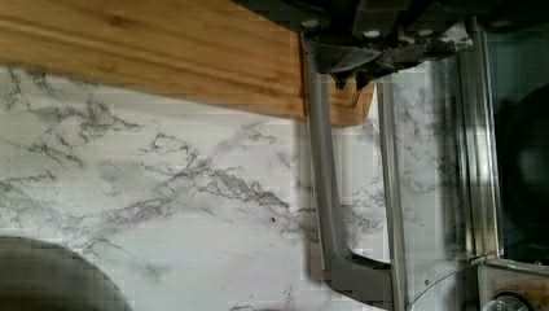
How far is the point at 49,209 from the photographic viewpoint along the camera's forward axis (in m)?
0.24

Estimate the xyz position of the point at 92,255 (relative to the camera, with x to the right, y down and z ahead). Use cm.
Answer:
(-11.6, 6.4, 24.7)

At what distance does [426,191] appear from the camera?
40.6cm

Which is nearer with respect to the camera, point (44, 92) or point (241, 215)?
point (44, 92)

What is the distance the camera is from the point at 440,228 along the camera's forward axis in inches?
16.25

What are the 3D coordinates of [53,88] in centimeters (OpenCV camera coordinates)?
(-13.6, -3.8, 24.1)

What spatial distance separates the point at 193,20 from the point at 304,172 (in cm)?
14.6

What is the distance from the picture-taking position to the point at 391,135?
10.80 inches

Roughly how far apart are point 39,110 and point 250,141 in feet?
0.46

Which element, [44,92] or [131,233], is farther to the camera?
[131,233]

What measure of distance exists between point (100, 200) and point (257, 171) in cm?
11.2

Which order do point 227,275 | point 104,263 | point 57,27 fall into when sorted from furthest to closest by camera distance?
point 227,275, point 104,263, point 57,27

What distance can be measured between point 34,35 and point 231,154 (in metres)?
0.14

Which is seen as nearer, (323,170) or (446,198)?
(323,170)

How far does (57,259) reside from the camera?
0.23 metres

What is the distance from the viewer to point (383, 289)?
27.2 cm

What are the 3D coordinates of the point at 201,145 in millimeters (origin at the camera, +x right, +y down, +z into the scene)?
(-57, -4, 287)

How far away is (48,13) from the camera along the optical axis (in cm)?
22.6

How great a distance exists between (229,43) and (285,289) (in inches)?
7.58

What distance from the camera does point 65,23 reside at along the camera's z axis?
23.0 cm

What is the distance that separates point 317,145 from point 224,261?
10.9cm

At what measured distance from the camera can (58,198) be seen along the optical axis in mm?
239

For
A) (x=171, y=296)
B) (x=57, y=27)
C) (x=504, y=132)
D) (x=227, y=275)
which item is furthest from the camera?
(x=504, y=132)
